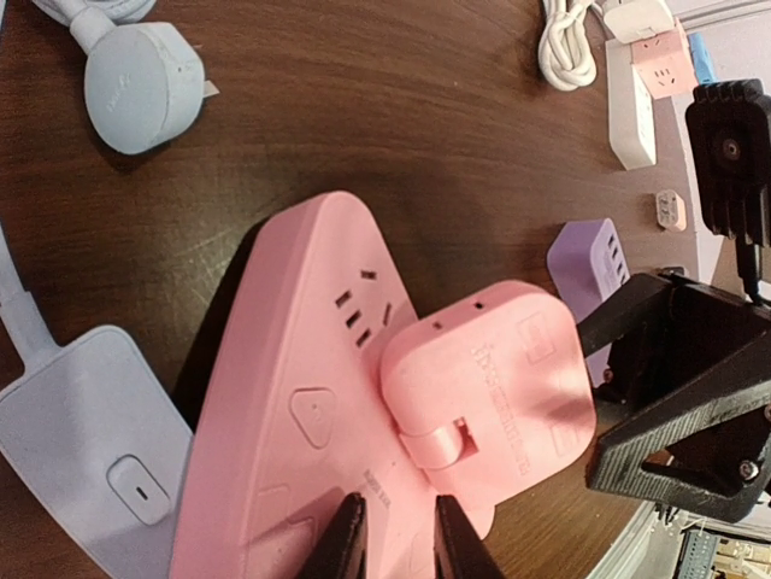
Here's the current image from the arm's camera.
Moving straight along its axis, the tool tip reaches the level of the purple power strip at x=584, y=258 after 148 millimeters.
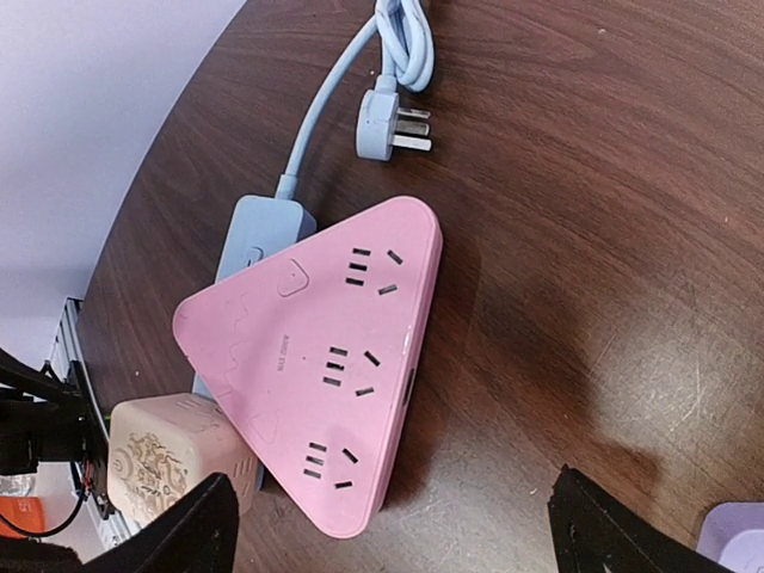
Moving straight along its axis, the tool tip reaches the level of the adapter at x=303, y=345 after 78 millimeters.
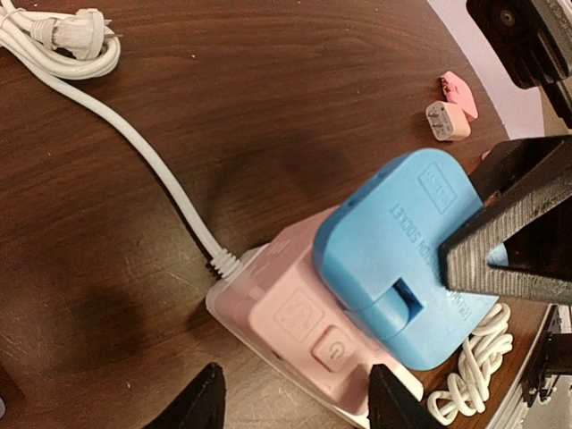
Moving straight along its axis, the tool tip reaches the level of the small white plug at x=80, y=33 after 85 millimeters.
